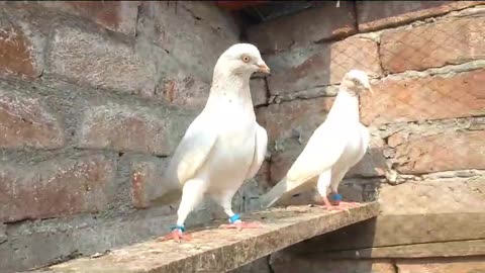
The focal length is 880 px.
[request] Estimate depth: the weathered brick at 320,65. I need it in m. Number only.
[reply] 1.61
